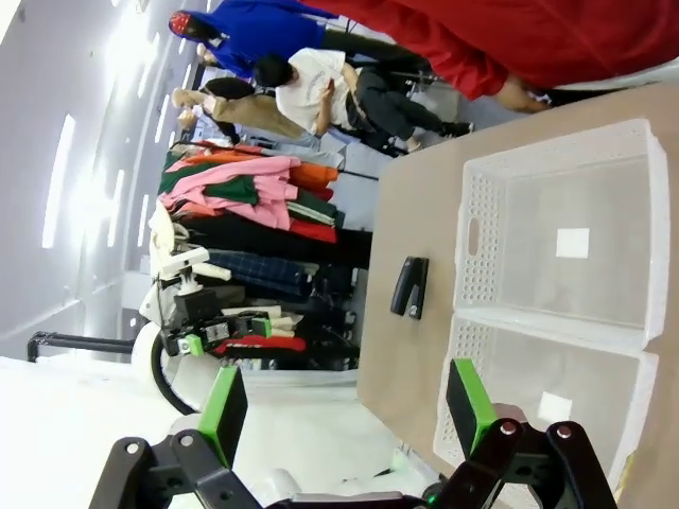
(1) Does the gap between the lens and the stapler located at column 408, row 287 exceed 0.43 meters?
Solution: Yes.
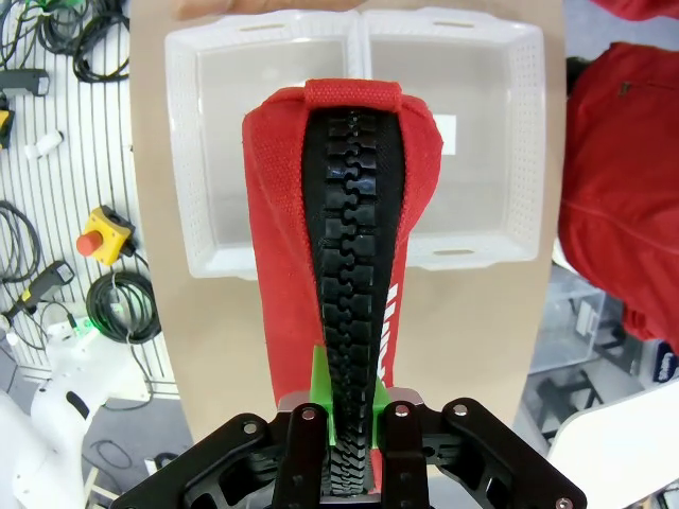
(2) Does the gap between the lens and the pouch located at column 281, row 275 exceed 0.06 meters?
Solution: Yes.
